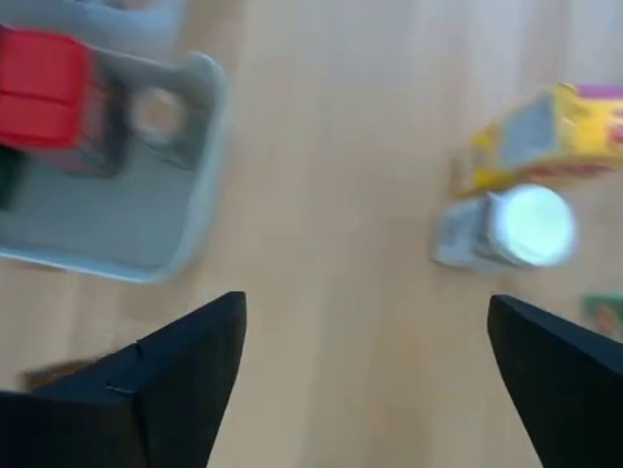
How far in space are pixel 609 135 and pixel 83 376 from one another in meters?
0.26

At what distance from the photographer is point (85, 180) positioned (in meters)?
0.31

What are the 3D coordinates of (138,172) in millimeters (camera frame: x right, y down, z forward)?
(-129, -46, 318)

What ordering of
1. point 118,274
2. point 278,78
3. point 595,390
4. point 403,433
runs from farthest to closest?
point 278,78 > point 403,433 > point 118,274 > point 595,390

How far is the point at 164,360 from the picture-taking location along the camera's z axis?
6.9 cm

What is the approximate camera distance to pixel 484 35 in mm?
360

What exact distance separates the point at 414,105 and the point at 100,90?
0.762 feet

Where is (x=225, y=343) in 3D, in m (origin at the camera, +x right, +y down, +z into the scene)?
(-0.018, 0.024, 0.091)

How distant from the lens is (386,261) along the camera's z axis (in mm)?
329

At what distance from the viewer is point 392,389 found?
1.043ft

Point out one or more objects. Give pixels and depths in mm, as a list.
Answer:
- red box [34, 89]: 236 mm

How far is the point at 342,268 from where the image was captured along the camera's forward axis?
0.33 metres

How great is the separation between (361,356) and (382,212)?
113mm

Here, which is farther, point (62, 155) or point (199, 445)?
point (62, 155)

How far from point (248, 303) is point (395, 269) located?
11.6 cm

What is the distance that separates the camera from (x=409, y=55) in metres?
0.35

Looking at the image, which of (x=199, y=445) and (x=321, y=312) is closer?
(x=199, y=445)

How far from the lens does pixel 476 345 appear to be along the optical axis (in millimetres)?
328
